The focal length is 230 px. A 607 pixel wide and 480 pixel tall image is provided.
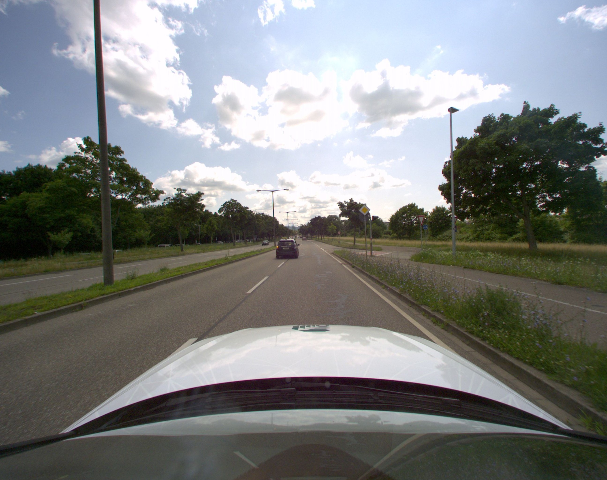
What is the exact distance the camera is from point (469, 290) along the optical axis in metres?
3.92

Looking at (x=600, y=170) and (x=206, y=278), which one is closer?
(x=206, y=278)

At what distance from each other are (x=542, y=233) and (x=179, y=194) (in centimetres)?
5992

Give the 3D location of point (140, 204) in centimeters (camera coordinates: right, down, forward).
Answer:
(-1811, -371, 2460)

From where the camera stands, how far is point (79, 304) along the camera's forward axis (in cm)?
517

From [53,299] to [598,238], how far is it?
59959mm

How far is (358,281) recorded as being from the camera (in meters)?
8.10

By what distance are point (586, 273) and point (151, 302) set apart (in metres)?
11.3

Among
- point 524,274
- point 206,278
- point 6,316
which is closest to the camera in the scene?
point 6,316

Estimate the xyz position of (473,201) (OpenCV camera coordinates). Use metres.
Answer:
(15.83, -3.45, 21.66)

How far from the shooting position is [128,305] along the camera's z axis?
5529 millimetres

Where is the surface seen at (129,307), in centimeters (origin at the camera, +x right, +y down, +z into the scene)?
(-425, 162, 543)

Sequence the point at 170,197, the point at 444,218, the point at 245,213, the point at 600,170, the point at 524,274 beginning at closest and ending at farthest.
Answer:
the point at 524,274 → the point at 600,170 → the point at 170,197 → the point at 245,213 → the point at 444,218

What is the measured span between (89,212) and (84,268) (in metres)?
5.95

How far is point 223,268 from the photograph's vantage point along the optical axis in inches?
500

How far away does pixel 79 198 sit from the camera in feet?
62.7

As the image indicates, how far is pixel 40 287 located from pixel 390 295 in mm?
13131

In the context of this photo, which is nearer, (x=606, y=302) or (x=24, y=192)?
(x=606, y=302)

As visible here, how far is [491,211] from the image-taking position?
22363mm

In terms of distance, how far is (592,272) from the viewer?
6.26 meters

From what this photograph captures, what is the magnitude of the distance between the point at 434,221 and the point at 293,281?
62812 millimetres

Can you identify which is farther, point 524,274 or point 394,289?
point 524,274

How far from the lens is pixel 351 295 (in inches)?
242
